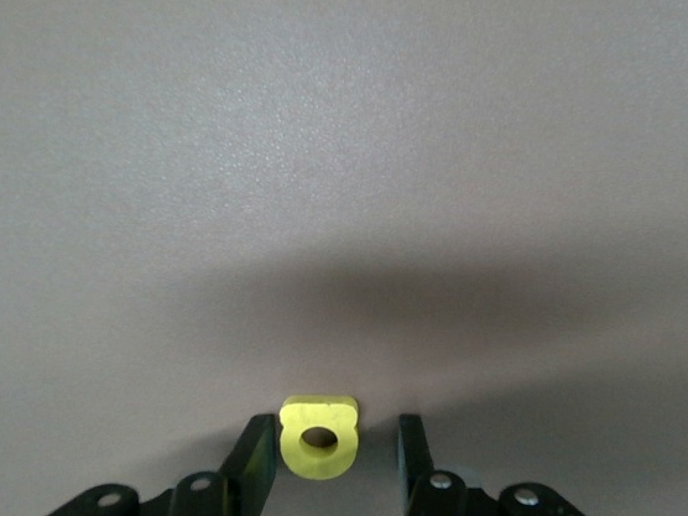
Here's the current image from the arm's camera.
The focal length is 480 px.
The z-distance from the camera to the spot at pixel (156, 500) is 119 mm.
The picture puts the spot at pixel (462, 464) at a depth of 157 mm.
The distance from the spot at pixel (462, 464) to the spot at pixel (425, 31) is 139 mm.
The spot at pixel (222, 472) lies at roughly 125 mm from the camera.
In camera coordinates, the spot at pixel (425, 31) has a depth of 145 mm.
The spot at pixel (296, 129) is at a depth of 149 mm.
